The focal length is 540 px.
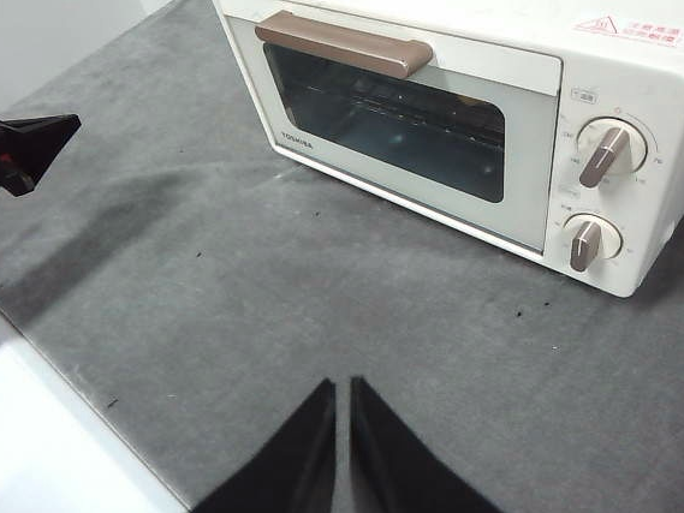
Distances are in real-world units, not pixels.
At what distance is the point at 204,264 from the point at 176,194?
0.389 feet

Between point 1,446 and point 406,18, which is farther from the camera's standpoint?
point 1,446

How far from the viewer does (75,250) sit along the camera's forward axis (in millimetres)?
564

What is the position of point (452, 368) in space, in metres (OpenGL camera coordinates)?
(0.081, -0.082, -0.396)

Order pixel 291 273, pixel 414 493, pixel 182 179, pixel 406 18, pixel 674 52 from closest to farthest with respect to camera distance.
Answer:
1. pixel 414 493
2. pixel 674 52
3. pixel 406 18
4. pixel 291 273
5. pixel 182 179

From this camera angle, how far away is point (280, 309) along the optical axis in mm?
462

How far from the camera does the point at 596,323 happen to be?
39.5 centimetres

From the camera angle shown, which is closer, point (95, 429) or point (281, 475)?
point (281, 475)

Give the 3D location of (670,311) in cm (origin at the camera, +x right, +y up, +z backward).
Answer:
(23.4, -4.0, -38.9)

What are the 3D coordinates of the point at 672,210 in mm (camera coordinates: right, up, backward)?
(204, 28, -338)

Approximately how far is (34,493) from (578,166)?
0.438 meters

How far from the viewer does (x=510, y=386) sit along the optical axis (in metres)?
0.379

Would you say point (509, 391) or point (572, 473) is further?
point (509, 391)

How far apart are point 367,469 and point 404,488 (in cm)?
1.7

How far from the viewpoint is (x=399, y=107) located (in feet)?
1.300

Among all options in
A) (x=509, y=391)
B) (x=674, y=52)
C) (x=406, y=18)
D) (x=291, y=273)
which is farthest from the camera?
(x=291, y=273)

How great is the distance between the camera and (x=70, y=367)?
468 millimetres

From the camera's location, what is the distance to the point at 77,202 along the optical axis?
2.019 feet

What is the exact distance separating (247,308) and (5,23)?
4.260 ft

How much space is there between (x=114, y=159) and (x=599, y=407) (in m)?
0.575

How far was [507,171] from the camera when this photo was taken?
0.365 m

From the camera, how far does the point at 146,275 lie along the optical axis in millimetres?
520

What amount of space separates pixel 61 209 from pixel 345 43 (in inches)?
16.67
